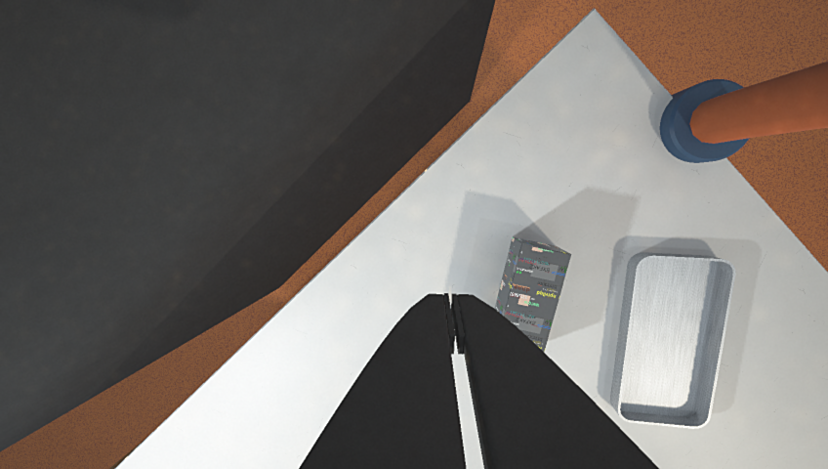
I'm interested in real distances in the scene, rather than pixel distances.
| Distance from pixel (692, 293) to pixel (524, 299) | 22.3 centimetres |
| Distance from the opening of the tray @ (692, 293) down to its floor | 1.8 centimetres |
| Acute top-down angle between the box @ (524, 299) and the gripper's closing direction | 79° |
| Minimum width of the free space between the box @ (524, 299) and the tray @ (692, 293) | 9.2 centimetres |
